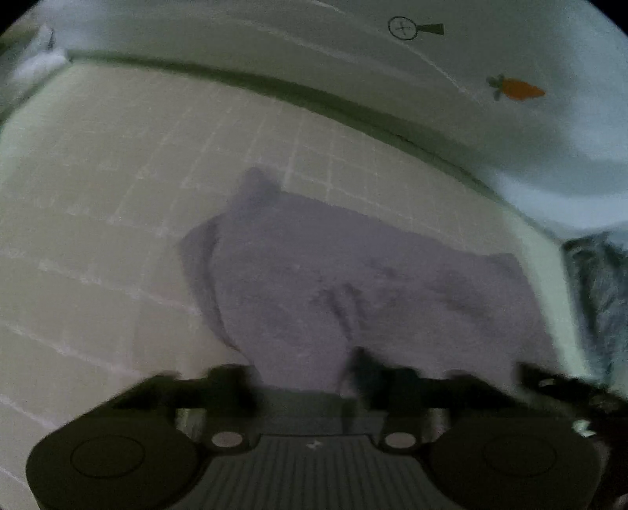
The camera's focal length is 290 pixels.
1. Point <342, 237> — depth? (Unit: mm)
roughly 204 millimeters
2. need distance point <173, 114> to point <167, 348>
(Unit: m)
roughly 0.221 meters
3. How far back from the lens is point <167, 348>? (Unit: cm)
roughly 14.2 centimeters
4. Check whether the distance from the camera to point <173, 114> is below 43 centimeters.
yes
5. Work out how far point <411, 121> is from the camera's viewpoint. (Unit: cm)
roughly 31.9 centimeters
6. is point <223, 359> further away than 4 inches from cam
yes
